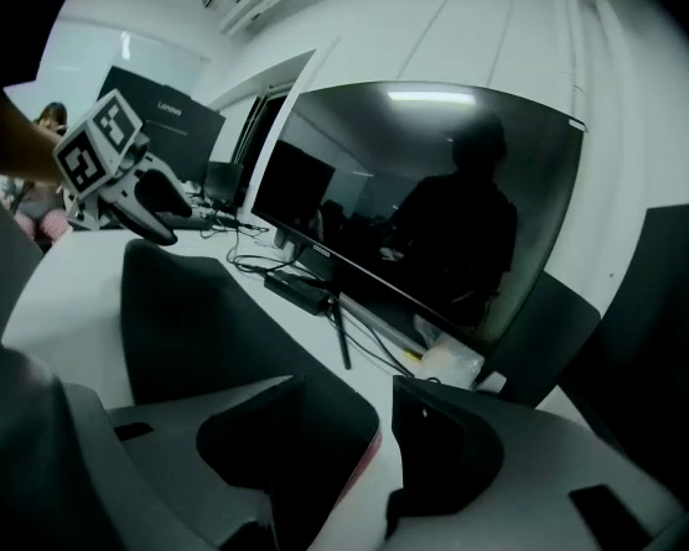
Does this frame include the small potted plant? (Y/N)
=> N.
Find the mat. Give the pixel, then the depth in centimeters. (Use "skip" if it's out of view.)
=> (190,306), 21.9 cm
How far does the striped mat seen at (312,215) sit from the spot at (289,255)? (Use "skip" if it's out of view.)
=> skip
